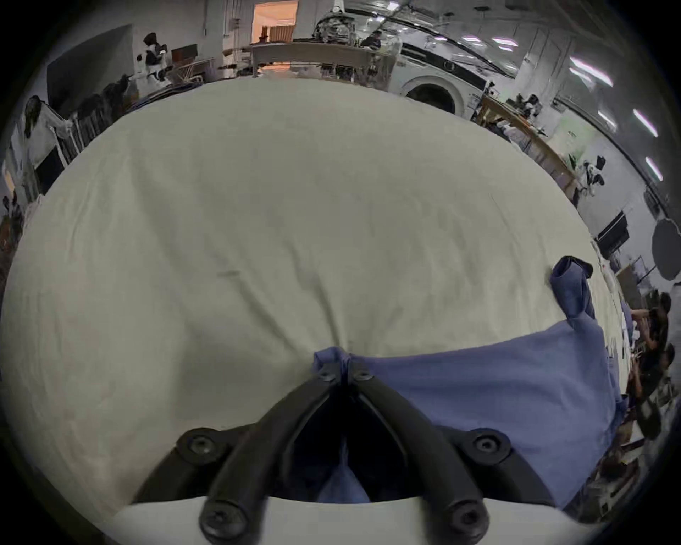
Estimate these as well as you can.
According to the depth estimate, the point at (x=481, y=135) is 49.2 centimeters from the camera.
